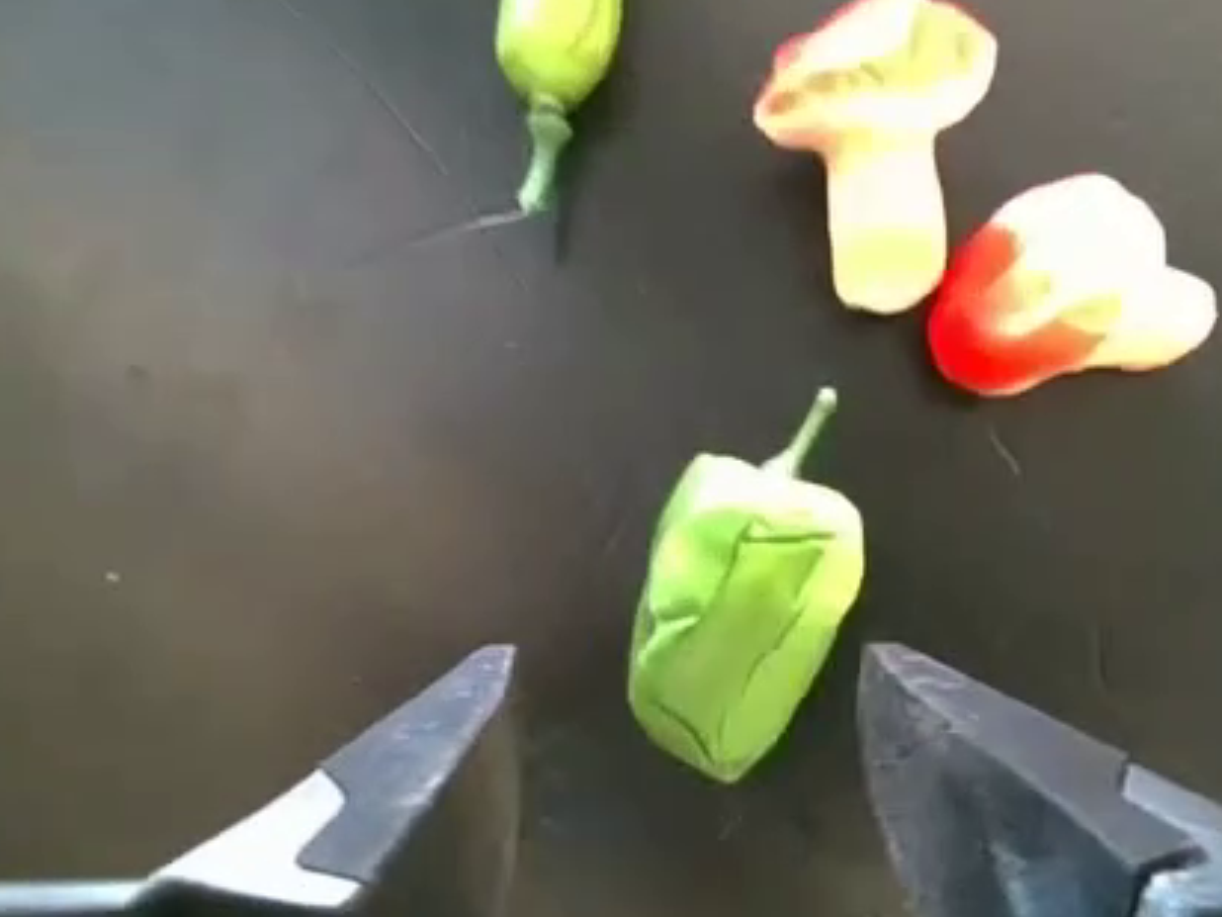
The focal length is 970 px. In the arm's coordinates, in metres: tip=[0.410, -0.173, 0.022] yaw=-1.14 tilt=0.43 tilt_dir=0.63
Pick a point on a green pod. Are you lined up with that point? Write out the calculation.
Green pod: at (553, 45)
Where the gripper would land: (711, 678)
Error right in the picture ≈ -0.021 m
Error up in the picture ≈ 0.082 m
Picture right, in the arm's axes = (cos(yaw), sin(yaw)) = (cos(-1.14), sin(-1.14)) = (0.418, -0.909)
Picture up, in the arm's axes = (-sin(yaw), cos(yaw)) = (0.909, 0.418)
Move = error right × picture right + error up × picture up = -0.021 × (0.418, -0.909) + 0.082 × (0.909, 0.418) = (0.066, 0.053) m
Goal = tip + move = (0.410, -0.173) + (0.066, 0.053) = (0.476, -0.120) m
Length of the move = √(0.066² + 0.053²) = 0.085 m
Lined up (within 0.02 m)? 0.085 ≥ 0.02, so no
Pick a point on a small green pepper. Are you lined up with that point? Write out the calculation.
Small green pepper: at (745, 606)
Where the gripper would land: (711, 678)
Error right in the picture ≈ 0.004 m
Error up in the picture ≈ 0.009 m
Picture right, in the arm's axes = (cos(yaw), sin(yaw)) = (cos(-1.14), sin(-1.14)) = (0.418, -0.909)
Picture up, in the arm's axes = (-sin(yaw), cos(yaw)) = (0.909, 0.418)
Move = error right × picture right + error up × picture up = 0.004 × (0.418, -0.909) + 0.009 × (0.909, 0.418) = (0.010, 0.000) m
Goal = tip + move = (0.410, -0.173) + (0.010, 0.000) = (0.420, -0.173) m
Length of the move = √(0.010² + 0.000²) = 0.010 m
Lined up (within 0.02 m)? 0.010 < 0.02, so yes
